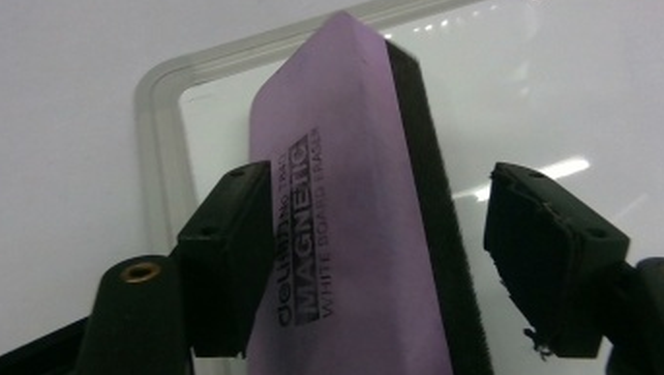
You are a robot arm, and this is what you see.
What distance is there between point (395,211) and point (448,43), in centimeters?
about 11.6 cm
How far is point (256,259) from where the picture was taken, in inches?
about 3.3 in
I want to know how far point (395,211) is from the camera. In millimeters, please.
about 79 mm
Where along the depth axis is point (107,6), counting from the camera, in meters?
about 0.219 m
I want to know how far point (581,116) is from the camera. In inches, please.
about 5.8 in
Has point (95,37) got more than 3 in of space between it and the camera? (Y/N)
Y
